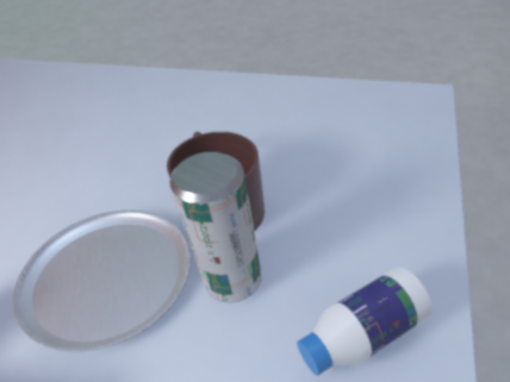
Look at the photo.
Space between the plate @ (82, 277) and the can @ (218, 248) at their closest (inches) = 0.6 inches
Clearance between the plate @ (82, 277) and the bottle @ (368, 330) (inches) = 4.7 inches
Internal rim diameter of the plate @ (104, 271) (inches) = 6.2 inches
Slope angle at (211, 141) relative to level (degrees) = 89 degrees
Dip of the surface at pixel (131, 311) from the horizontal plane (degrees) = 0 degrees
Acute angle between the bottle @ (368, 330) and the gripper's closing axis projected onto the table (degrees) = 34 degrees
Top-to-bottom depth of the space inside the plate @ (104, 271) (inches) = 0.3 inches
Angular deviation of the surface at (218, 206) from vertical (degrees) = 1 degree
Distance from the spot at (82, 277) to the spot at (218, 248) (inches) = 6.7 inches
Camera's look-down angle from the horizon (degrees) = 43 degrees
